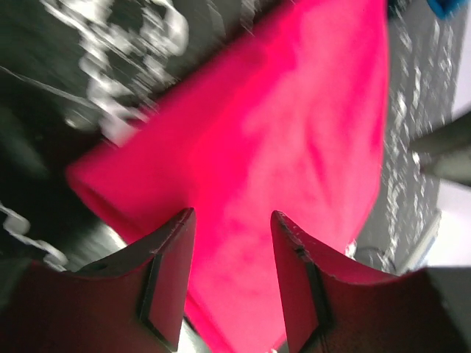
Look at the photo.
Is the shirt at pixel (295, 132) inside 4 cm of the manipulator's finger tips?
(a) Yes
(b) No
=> b
